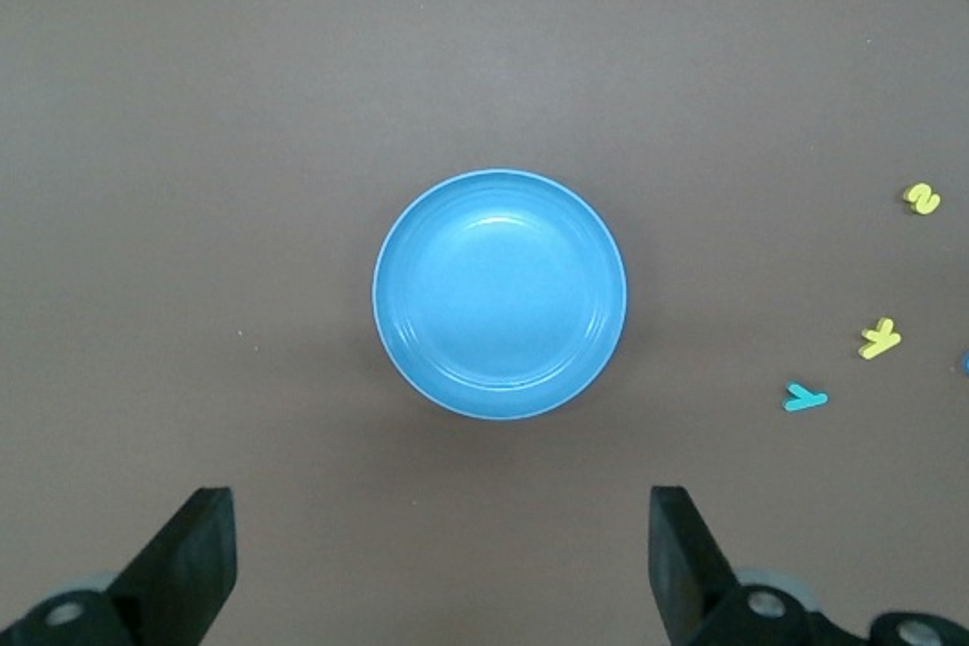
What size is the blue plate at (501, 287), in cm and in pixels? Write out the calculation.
Physical span ≈ 19.5 cm
Edge pixels: (374, 293), (625, 293)
Span in the image = 625 - 374 = 251 px
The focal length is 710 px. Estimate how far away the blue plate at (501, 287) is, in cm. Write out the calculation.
Distance from the camera = focal length * physical span / span in the image = 710 * 19.5 / 251 = 55.2 cm
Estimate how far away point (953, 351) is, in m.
0.569
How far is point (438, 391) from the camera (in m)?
0.560
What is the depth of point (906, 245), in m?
0.563
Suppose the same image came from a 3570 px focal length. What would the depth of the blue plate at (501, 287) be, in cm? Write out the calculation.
Distance from the camera = focal length * physical span / span in the image = 3570 * 19.5 / 251 = 277.4 cm
